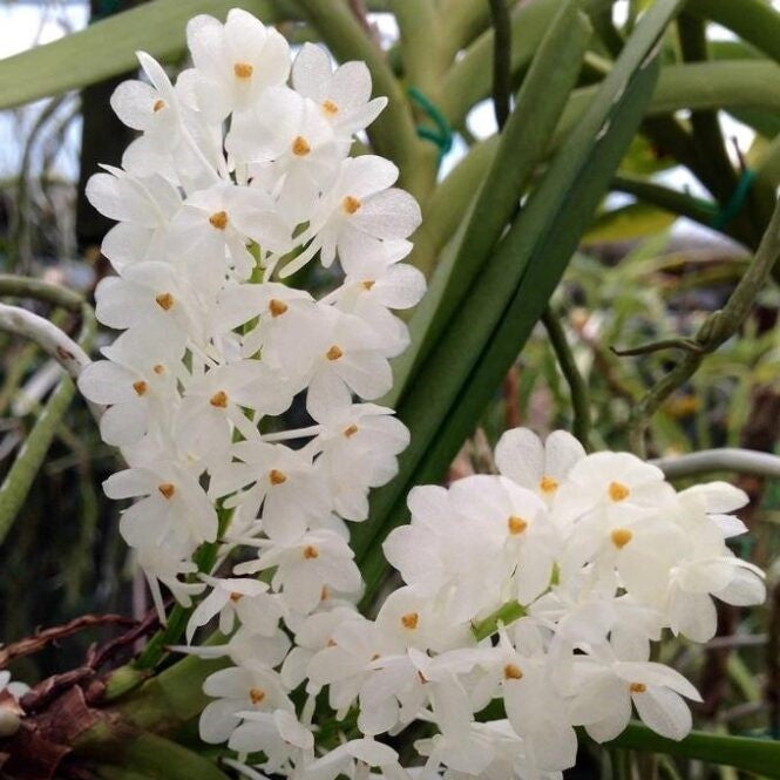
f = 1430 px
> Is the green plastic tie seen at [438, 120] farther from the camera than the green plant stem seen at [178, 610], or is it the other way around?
That's the green plastic tie.
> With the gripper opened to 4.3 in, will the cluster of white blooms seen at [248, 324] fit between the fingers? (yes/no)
yes
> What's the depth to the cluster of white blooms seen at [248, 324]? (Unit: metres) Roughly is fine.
It's 0.29 m away.
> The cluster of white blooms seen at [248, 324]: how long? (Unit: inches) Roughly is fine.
Around 5 in long.
